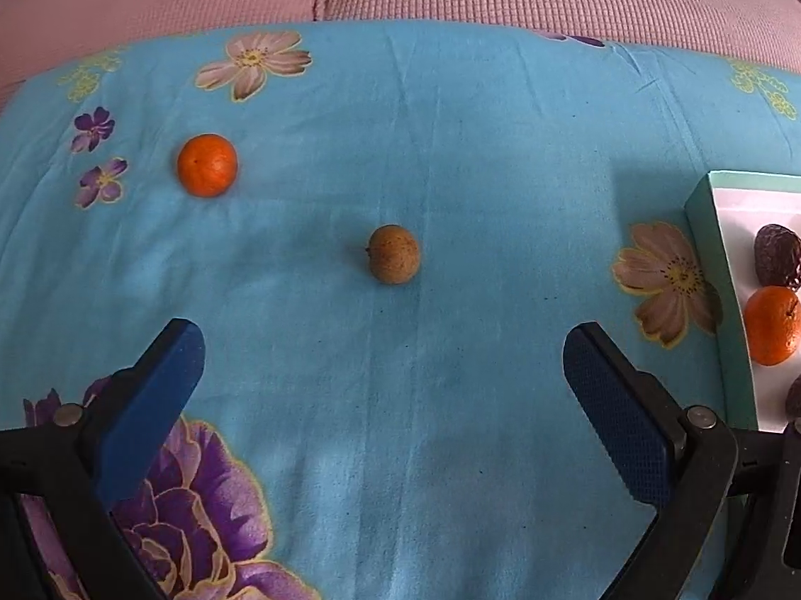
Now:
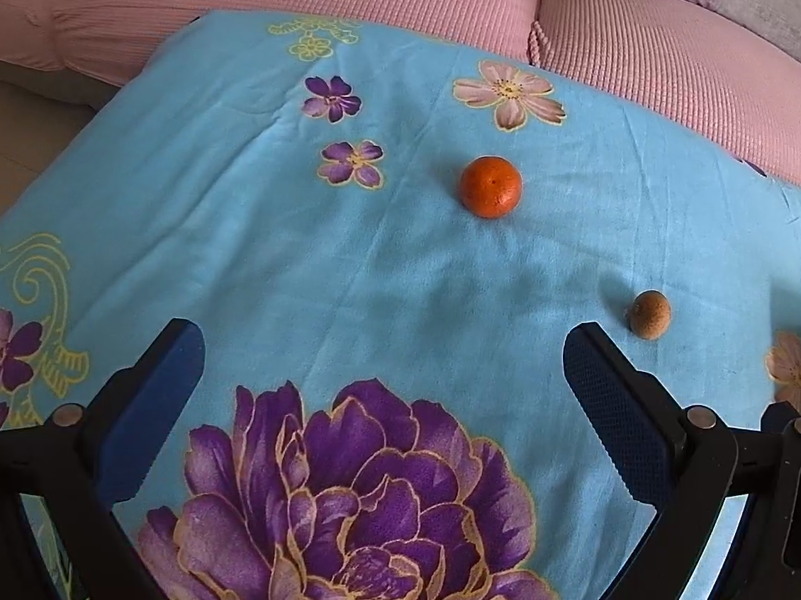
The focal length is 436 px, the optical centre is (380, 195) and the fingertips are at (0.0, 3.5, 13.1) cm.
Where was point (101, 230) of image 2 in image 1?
out of view
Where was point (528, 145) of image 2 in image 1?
[262, 107]
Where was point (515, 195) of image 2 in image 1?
[226, 165]
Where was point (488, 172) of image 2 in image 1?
[189, 153]
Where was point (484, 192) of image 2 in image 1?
[190, 174]
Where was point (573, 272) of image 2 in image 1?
[302, 227]
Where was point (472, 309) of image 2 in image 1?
[191, 292]
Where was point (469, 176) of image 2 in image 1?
[179, 162]
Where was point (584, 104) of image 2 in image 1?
[336, 42]
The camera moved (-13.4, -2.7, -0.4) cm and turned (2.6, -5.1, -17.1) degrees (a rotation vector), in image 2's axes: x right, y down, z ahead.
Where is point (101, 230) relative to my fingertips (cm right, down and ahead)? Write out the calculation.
Same point in image 1: out of view, so can't triangulate
Estimated depth ≈ 21.0 cm
Right of the camera ≈ -15.9 cm
Down from the camera ≈ 2.0 cm
Offset = (right, down, depth) − fingertips = (-15.9, 2.0, 21.0) − (0.0, 3.5, 13.1) = (-15.9, -1.5, 7.9) cm
Between the fingers? no
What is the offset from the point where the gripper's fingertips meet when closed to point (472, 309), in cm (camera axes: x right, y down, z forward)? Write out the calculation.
Same point in image 1: (191, 292)
Lens distortion: too large to triangulate
Estimated depth ≈ 20.9 cm
Right of the camera ≈ 4.6 cm
Down from the camera ≈ 5.7 cm
Offset = (right, down, depth) − fingertips = (4.6, 5.7, 20.9) − (0.0, 3.5, 13.1) = (4.6, 2.2, 7.8) cm
Between the fingers? no
